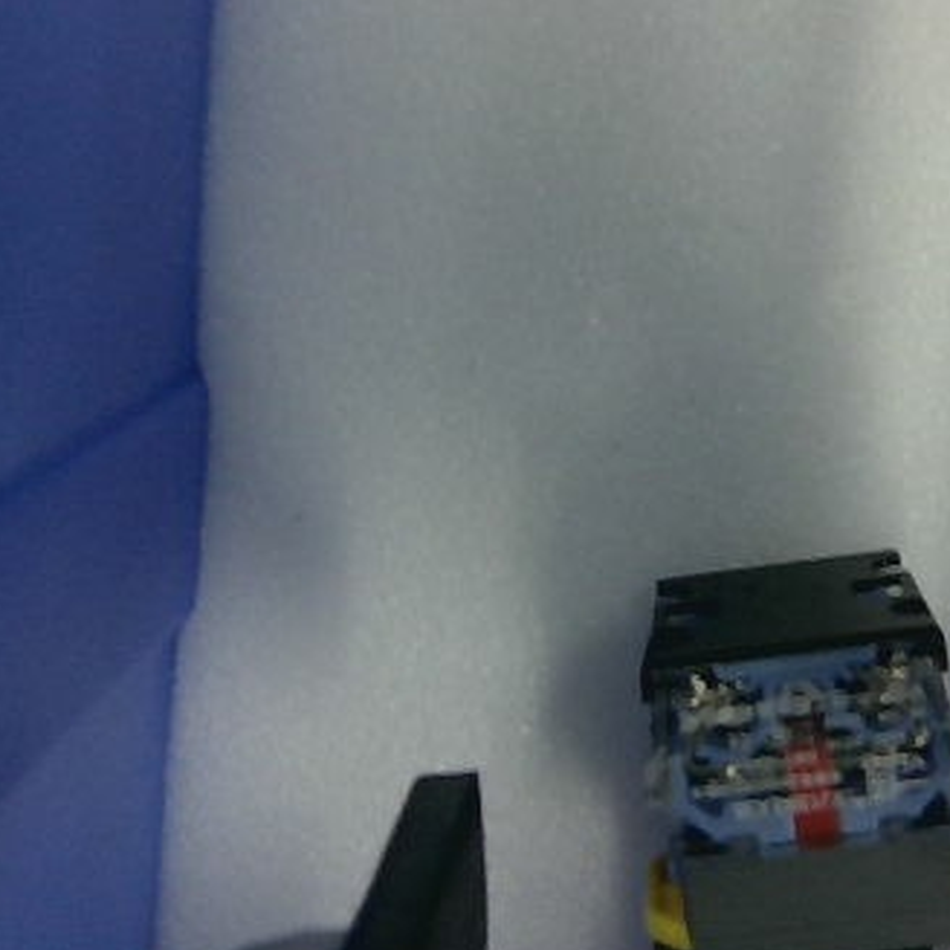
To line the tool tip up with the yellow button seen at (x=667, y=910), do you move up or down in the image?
Down, toward the yellow button seen at (x=667, y=910).

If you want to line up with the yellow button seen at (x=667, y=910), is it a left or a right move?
Hmm, left.

